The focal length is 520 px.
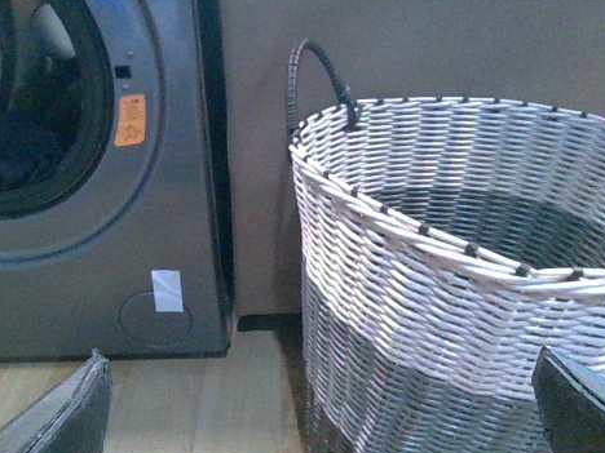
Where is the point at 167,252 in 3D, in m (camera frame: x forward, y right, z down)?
(0.642, -0.171, 0.033)

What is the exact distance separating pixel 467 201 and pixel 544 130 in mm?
111

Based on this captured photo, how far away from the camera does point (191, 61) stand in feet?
1.727

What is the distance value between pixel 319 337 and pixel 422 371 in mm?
111

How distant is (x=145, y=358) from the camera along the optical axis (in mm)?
742

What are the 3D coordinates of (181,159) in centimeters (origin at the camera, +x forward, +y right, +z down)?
(59.1, -14.0, -7.7)

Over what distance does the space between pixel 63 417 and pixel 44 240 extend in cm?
63.6

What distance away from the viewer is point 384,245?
1.147ft

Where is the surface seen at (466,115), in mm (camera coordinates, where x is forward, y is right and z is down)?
(576, 176, -120)

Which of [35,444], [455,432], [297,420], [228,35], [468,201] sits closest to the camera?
[35,444]

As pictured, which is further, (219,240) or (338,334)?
(219,240)

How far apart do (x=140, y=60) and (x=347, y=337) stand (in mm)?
353

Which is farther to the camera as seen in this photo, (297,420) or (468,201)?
(297,420)

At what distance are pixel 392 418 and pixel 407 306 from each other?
0.419 ft

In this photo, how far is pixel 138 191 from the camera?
0.609 m

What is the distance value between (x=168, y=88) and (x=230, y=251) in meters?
0.231

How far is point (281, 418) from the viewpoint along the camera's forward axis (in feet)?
2.345

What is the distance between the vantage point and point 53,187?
2.020 feet

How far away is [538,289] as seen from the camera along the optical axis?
0.304 meters

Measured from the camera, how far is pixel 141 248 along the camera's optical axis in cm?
64.0

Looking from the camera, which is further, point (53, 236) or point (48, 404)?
point (53, 236)

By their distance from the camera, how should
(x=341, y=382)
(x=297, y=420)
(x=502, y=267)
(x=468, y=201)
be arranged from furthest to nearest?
(x=297, y=420) → (x=468, y=201) → (x=341, y=382) → (x=502, y=267)

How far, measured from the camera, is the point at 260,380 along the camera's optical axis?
757 millimetres
